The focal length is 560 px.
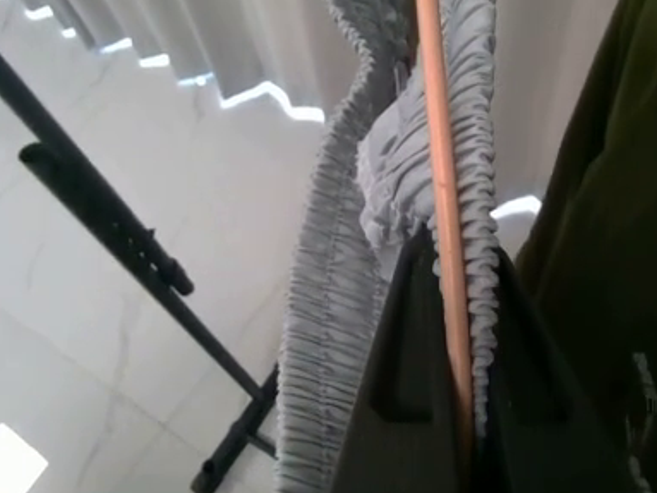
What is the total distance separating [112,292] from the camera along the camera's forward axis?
4.458 ft

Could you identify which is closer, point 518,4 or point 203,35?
point 518,4

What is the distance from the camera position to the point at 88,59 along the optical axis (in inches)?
71.54

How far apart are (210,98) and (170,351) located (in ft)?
2.503

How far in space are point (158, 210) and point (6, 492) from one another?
684 millimetres

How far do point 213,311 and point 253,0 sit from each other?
0.715 meters

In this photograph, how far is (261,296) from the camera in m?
1.290

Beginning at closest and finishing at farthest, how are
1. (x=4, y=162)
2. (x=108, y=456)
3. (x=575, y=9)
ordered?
1. (x=575, y=9)
2. (x=108, y=456)
3. (x=4, y=162)

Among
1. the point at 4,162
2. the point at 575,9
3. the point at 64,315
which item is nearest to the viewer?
the point at 575,9

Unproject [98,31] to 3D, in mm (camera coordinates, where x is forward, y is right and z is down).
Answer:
(1779, -678, -641)

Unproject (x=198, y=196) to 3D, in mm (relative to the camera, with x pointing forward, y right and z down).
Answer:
(1472, -324, -125)

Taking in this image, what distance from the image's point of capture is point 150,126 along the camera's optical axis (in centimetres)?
163.3

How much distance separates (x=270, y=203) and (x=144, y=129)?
0.465 metres

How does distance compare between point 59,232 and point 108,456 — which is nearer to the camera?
point 108,456

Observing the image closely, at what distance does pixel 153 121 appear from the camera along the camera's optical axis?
5.377 feet

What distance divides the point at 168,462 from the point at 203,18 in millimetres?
1033

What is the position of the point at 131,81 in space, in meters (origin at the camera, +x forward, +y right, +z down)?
(1.740, -0.573, -0.485)

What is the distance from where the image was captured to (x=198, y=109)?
1639 mm

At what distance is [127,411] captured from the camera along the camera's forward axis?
1195 mm

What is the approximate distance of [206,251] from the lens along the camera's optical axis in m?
1.381

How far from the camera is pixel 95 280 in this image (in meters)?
1.384

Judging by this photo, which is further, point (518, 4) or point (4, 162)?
point (4, 162)

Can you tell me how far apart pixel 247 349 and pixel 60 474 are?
42.5cm
